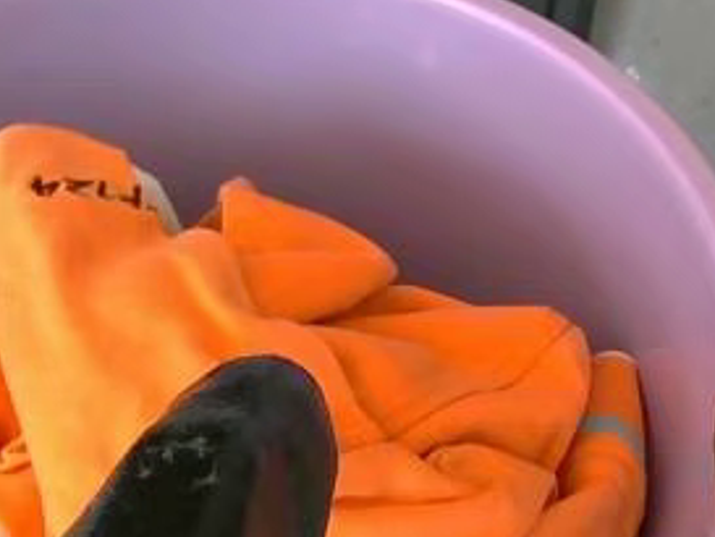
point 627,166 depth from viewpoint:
0.330 meters
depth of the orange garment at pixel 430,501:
0.242 meters
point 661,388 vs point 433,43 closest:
Point 661,388
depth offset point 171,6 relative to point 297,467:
0.296 meters
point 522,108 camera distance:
0.364 meters
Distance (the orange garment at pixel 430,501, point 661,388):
0.114 meters
